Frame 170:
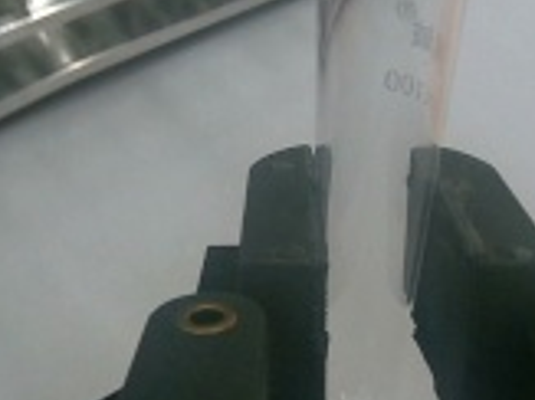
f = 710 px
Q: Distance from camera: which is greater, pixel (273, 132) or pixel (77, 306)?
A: Pixel (273, 132) is further.
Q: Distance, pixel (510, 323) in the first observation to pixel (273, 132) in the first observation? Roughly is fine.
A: Close to 0.20 m.
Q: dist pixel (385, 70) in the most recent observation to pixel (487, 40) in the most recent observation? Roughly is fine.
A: roughly 0.25 m
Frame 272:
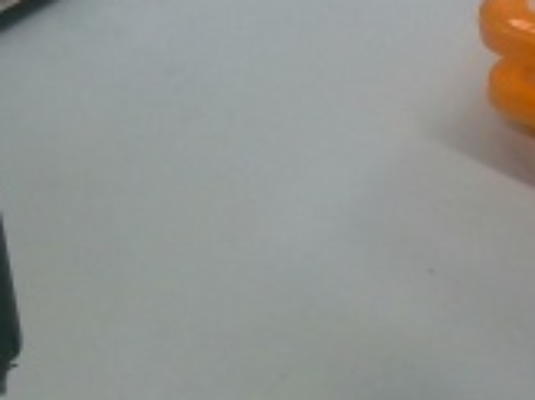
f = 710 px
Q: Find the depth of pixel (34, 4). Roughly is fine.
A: Roughly 0.38 m from the viewpoint.
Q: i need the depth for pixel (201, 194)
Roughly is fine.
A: It's 0.25 m away.
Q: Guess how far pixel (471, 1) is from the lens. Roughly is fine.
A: It's about 0.30 m away.
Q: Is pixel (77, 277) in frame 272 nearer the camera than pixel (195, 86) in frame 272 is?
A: Yep
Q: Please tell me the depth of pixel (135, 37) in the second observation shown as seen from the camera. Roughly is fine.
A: Roughly 0.34 m from the viewpoint.
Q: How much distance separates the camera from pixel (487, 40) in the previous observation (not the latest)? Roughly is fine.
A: Maybe 0.30 m.
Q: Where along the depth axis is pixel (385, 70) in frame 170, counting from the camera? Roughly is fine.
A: Somewhere near 0.08 m.
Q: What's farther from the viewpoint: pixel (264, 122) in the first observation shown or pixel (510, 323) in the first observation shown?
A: Pixel (264, 122) in the first observation shown is the farther one.
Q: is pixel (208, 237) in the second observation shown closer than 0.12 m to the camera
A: Nope
